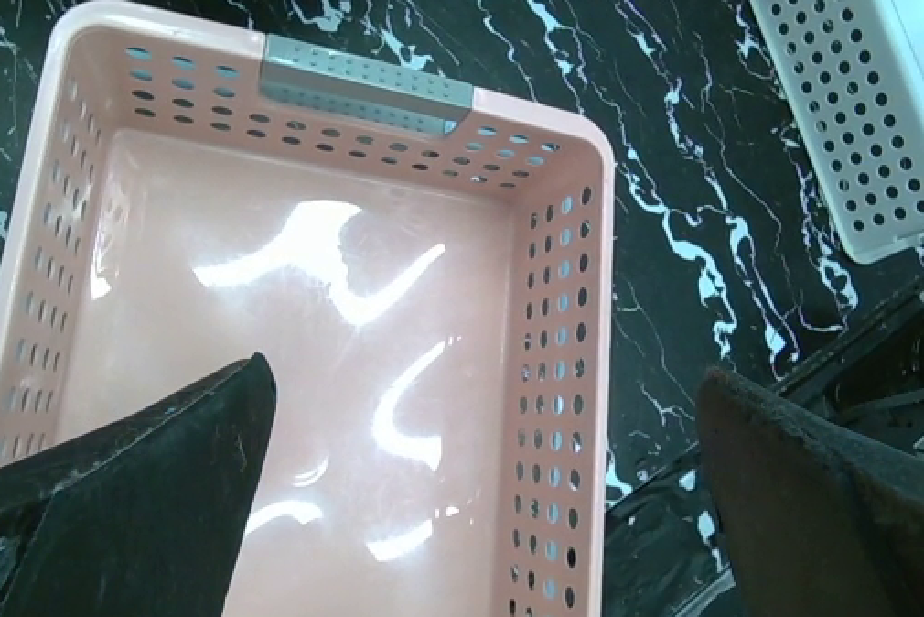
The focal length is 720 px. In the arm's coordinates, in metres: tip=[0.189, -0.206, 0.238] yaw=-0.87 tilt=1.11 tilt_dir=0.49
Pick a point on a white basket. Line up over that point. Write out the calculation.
White basket: pixel (915, 33)
Going straight down, the gripper lands at: (316, 403)
Offset right in the image ≈ 0.348 m
Offset up in the image ≈ 0.235 m
Image right, in the arm's axes = (cos(yaw), sin(yaw)) = (cos(-0.87), sin(-0.87)) = (0.645, -0.764)
Image up, in the arm's axes = (-sin(yaw), cos(yaw)) = (0.764, 0.645)
Move = offset right · image right + offset up · image up = 0.348 · (0.645, -0.764) + 0.235 · (0.764, 0.645) = (0.404, -0.114) m
Goal = tip + move = (0.189, -0.206) + (0.404, -0.114) = (0.593, -0.320) m
Length of the move = √(0.404² + (-0.114)²) = 0.420 m
Lined up already (within 0.02 m)? 0.420 ≥ 0.02, so no
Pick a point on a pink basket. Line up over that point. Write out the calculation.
Pink basket: pixel (386, 227)
Going straight down, the gripper lands at: (316, 403)
Offset right in the image ≈ 0.028 m
Offset up in the image ≈ 0.085 m
Image right, in the arm's axes = (cos(yaw), sin(yaw)) = (cos(-0.87), sin(-0.87)) = (0.645, -0.764)
Image up, in the arm's axes = (-sin(yaw), cos(yaw)) = (0.764, 0.645)
Move = offset right · image right + offset up · image up = 0.028 · (0.645, -0.764) + 0.085 · (0.764, 0.645) = (0.083, 0.033) m
Goal = tip + move = (0.189, -0.206) + (0.083, 0.033) = (0.272, -0.173) m
Length of the move = √(0.083² + 0.033²) = 0.089 m
Lined up already (within 0.02 m)? 0.089 ≥ 0.02, so no
